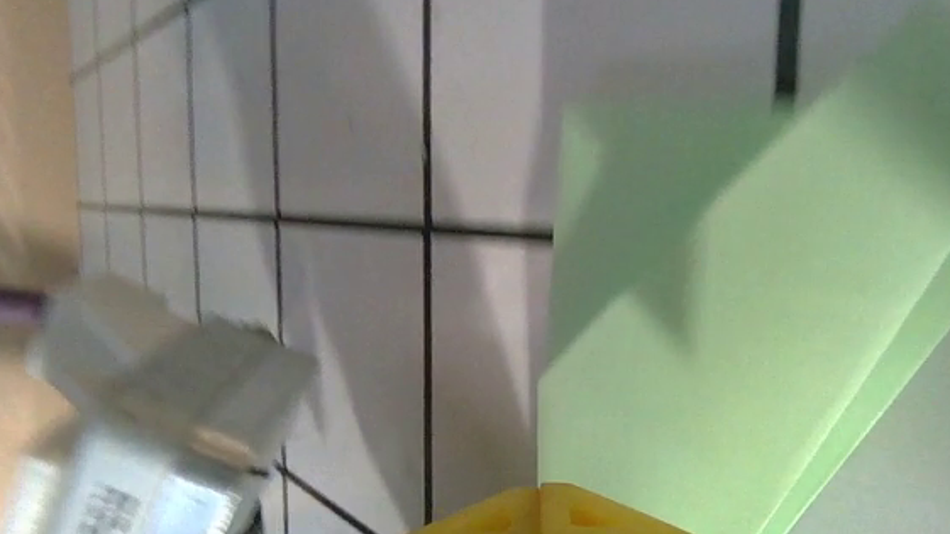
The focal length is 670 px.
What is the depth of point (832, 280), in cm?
10.2
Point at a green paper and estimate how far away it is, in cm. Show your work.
Pixel: (764, 270)
Edges: (589, 109), (917, 369)
Apparent size = sqrt((917 - 589)**2 + (369 - 109)**2) = 419 px
True size ~ 7.6 cm
Distance = focal length * true size / apparent size = 670 * 7.6 / 419 = 12.2 cm
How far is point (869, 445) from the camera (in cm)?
10.1
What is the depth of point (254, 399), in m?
0.108
